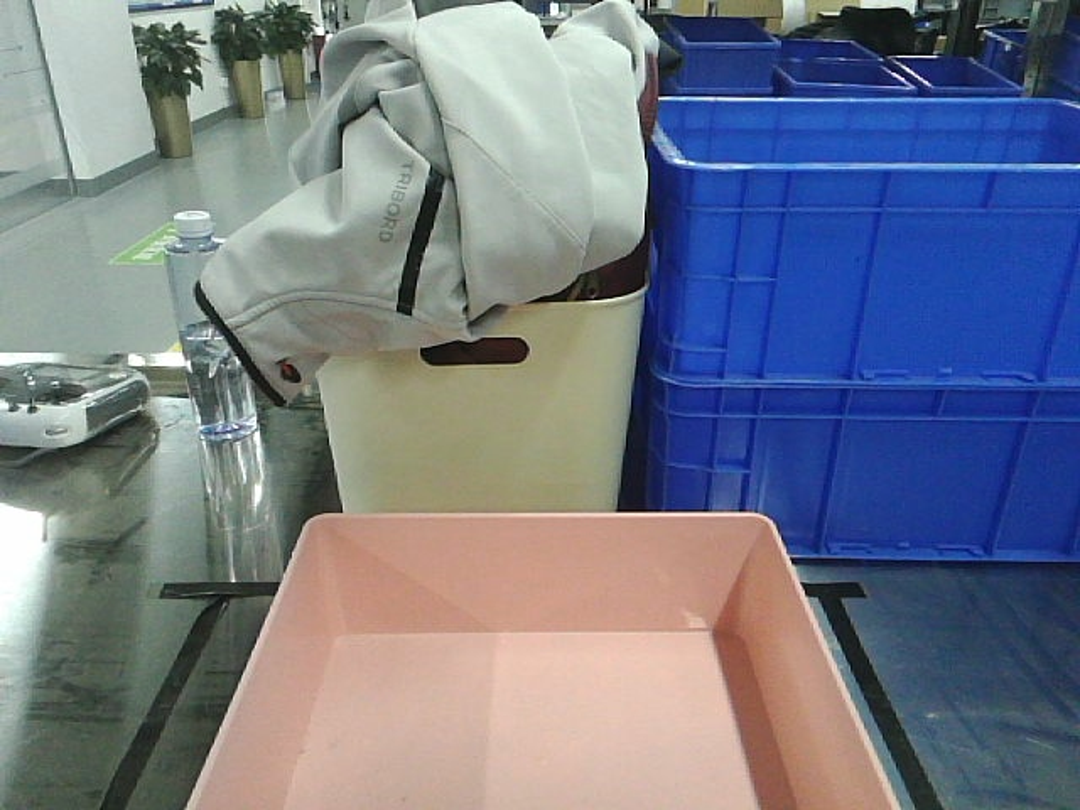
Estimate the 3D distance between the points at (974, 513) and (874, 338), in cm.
18.5
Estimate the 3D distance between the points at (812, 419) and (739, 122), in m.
0.351
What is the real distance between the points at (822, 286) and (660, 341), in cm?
12.5
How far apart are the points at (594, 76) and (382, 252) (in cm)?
19.9
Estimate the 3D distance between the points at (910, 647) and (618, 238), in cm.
36.8
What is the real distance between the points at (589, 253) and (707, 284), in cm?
11.7
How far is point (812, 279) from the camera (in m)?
0.589
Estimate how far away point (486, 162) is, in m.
0.462
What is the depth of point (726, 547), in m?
0.582
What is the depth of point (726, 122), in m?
0.830
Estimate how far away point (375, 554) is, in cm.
58.5
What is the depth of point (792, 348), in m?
0.610
